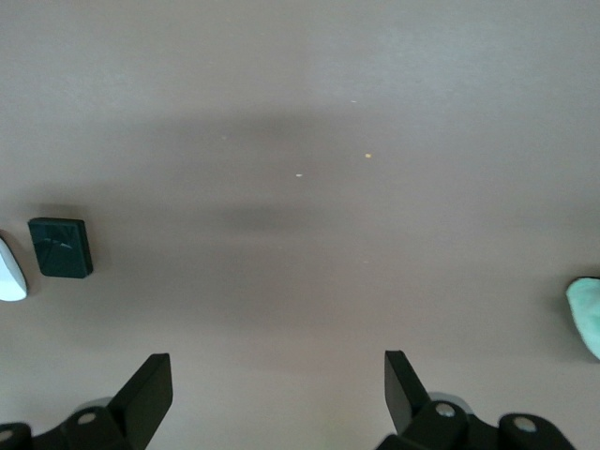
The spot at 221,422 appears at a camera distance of 59 centimetres.
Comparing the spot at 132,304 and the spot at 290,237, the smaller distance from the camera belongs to the spot at 290,237.
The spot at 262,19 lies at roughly 38 centimetres from the camera.
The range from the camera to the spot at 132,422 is 12 centimetres.
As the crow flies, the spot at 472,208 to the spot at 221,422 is 51 centimetres.
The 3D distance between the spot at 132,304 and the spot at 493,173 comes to 51 centimetres.
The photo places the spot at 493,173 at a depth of 40 centimetres.
